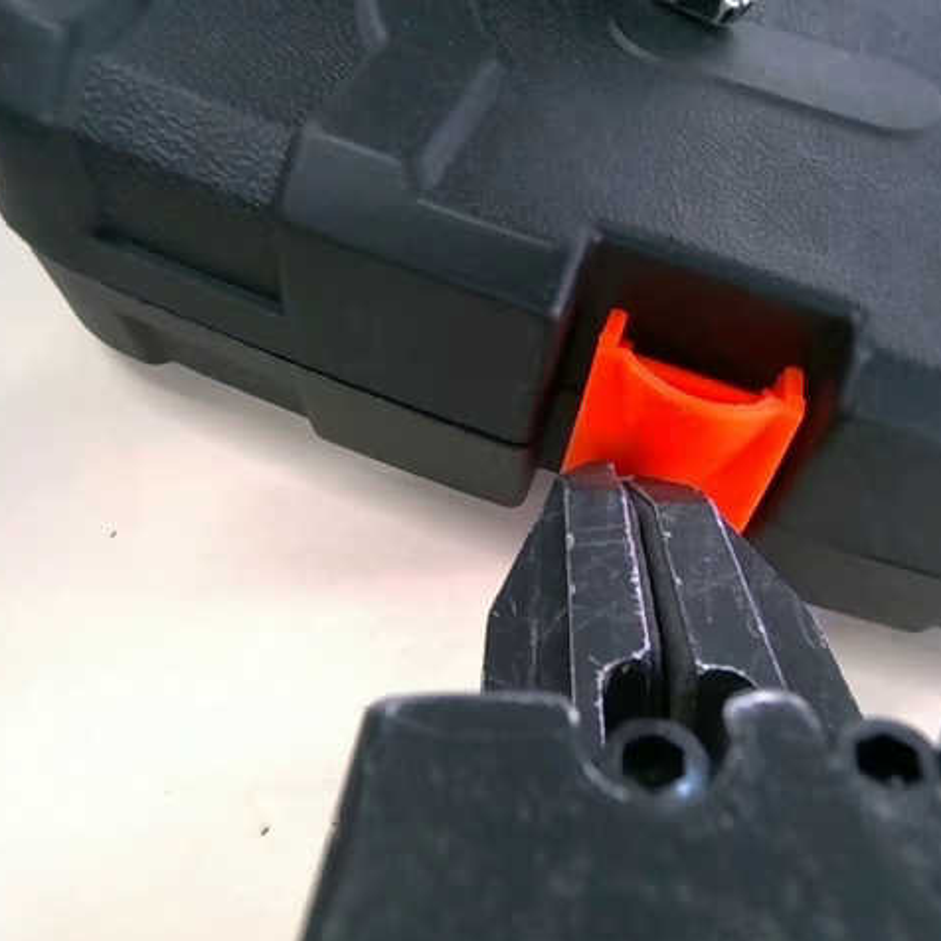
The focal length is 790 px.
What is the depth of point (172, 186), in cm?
10.6
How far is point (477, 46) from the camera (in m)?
0.118
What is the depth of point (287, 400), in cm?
14.8
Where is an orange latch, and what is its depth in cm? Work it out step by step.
Position in the image: (692, 422)
Edges: (584, 389), (785, 455)
Span in the image = √((785 − 584)² + (455 − 389)²) = 212 px
Real span ≈ 2.8 cm
Distance from the camera = focal length × real span ÷ span in the image = 790 × 2.8 ÷ 212 = 10.4 cm
